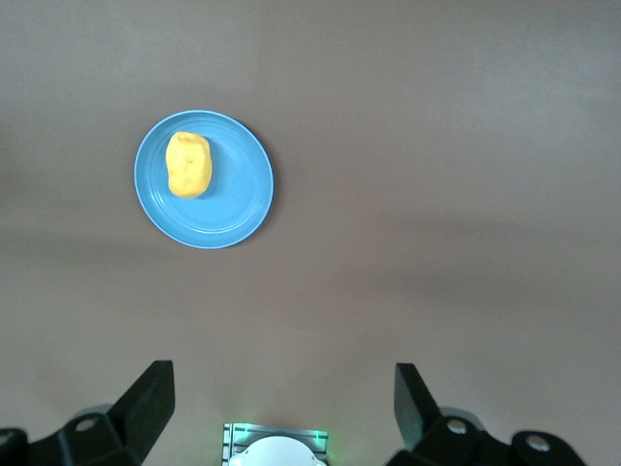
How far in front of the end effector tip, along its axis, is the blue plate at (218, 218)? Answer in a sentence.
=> The gripper's remaining advance to be level with the blue plate is 41.2 cm.
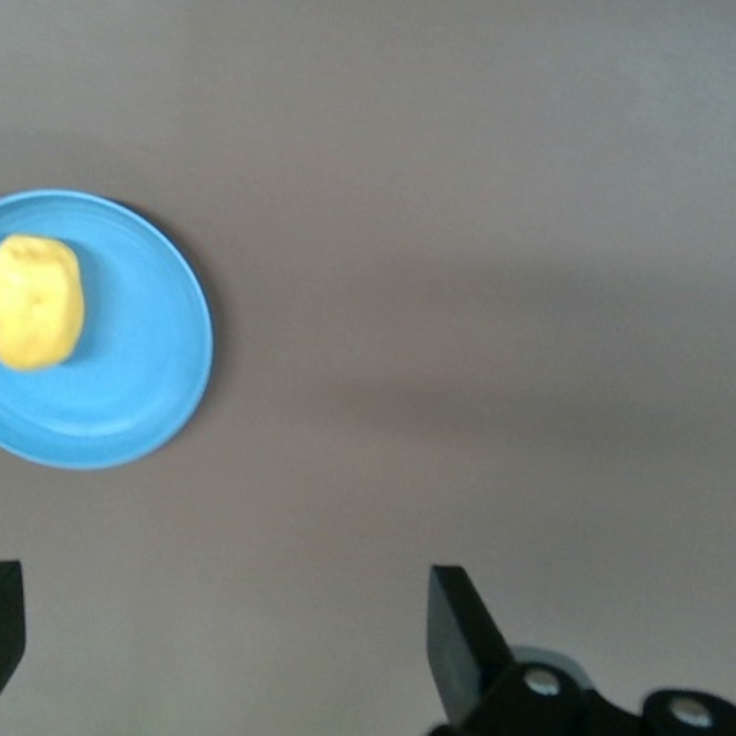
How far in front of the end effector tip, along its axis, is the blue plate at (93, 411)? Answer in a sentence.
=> The gripper's remaining advance to be level with the blue plate is 33.8 cm.
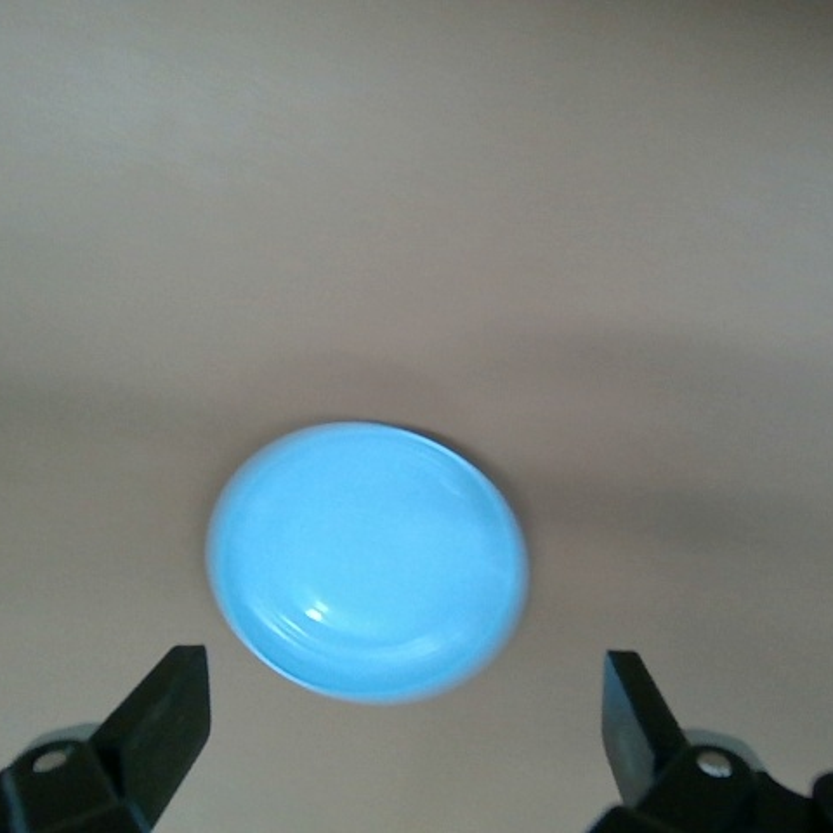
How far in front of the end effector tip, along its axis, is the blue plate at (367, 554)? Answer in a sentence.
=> The gripper's remaining advance to be level with the blue plate is 28.2 cm.
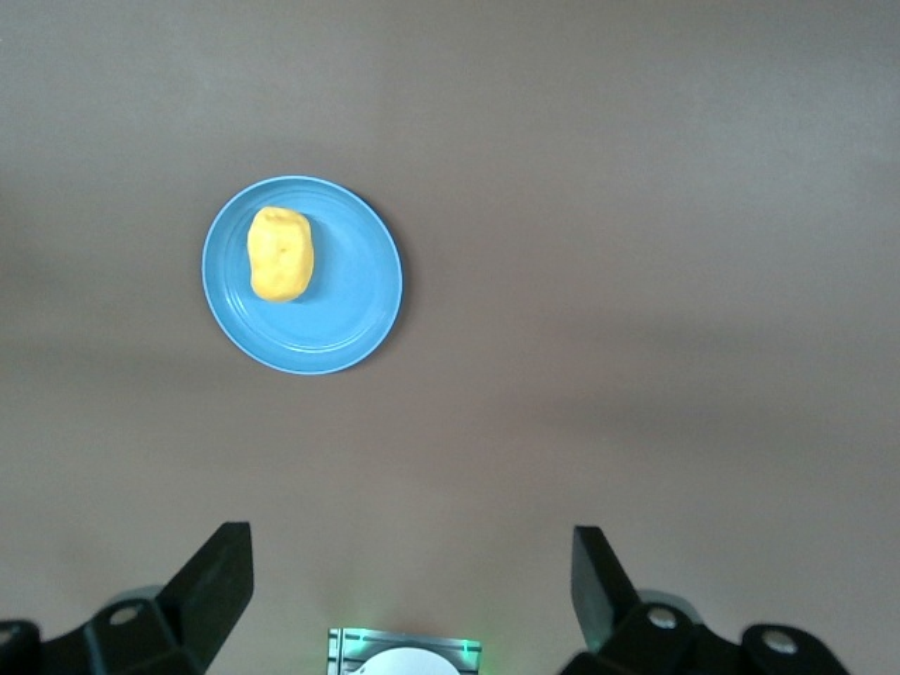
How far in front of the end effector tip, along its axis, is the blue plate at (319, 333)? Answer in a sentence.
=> The gripper's remaining advance to be level with the blue plate is 41.2 cm.
